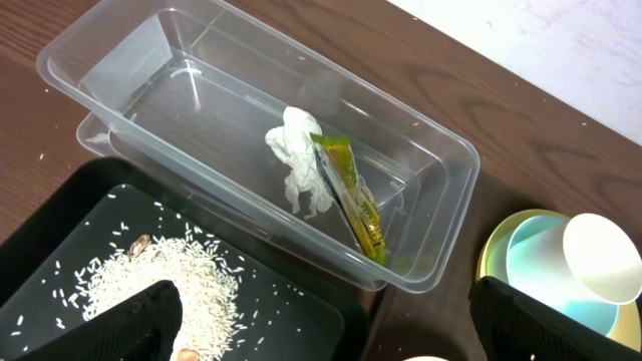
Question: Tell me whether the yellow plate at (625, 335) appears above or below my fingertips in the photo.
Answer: In the photo, the yellow plate at (625, 335) is below the fingertips.

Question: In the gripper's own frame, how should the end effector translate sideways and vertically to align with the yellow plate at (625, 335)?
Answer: It's 12.5 in right and 8.7 in down in the gripper's frame.

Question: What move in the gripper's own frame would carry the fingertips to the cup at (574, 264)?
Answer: Measured from the fingertips in the gripper's own frame, the cup at (574, 264) lies 8.1 in right, 4.1 in down and 5.3 in forward.

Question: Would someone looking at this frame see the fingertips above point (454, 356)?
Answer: Yes.

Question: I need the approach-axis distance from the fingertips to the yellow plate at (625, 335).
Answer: It's 6.4 in.

